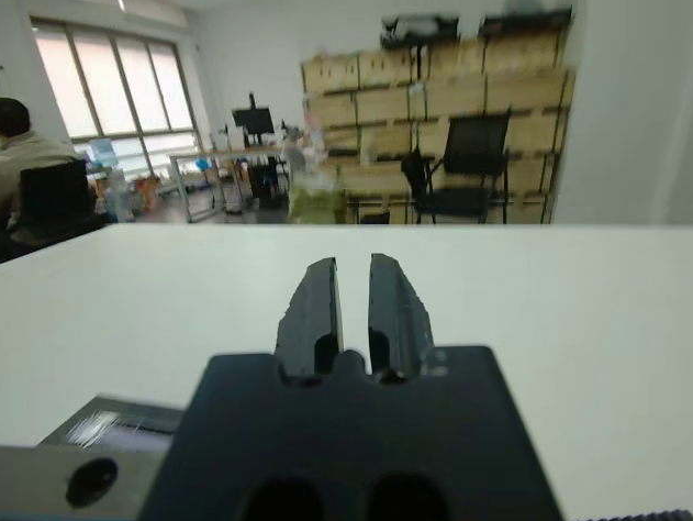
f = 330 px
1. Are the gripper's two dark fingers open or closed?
The gripper is slightly open, with a narrow gap between its fingers.
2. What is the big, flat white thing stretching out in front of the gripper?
It is a white tabletop.
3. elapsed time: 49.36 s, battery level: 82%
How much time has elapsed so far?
The elapsed time is 49.36 s.
4. How far into the scene is the spot at pixel (55, 23), counting from the camera (metres)? Digits only.
3.43
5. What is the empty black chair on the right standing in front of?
It is standing in front of a stack of light brown boxes.
